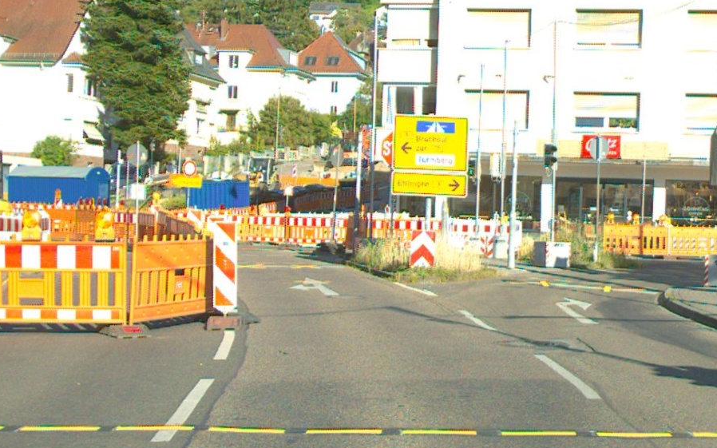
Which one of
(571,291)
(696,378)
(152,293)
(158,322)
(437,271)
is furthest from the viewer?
(437,271)

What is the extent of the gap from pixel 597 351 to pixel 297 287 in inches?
424

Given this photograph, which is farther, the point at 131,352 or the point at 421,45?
the point at 421,45

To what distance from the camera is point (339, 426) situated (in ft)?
30.2

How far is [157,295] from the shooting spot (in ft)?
51.9

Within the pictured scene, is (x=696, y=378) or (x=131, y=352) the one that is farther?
(x=131, y=352)

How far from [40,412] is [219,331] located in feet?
20.7

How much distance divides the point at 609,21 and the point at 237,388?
1566 inches

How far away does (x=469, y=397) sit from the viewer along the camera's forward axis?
10517mm

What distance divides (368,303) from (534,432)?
1167 cm

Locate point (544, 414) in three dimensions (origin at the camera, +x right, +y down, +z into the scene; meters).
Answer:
(1.39, 1.36, 9.57)

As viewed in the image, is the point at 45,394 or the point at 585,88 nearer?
the point at 45,394

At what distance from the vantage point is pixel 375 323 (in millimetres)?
17328

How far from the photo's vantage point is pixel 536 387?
1100 centimetres

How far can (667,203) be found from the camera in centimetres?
4763

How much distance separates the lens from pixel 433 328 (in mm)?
16624

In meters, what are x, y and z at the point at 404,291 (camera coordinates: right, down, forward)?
(0.82, 1.16, 23.04)

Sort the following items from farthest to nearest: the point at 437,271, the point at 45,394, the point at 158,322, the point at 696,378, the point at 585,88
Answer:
1. the point at 585,88
2. the point at 437,271
3. the point at 158,322
4. the point at 696,378
5. the point at 45,394

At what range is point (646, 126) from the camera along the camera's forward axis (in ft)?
156

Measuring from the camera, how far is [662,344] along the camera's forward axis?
14669 millimetres

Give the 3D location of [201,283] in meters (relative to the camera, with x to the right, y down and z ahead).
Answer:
(-1.99, 0.72, 16.74)

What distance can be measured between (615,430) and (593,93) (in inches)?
1589

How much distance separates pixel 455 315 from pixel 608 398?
8256 millimetres
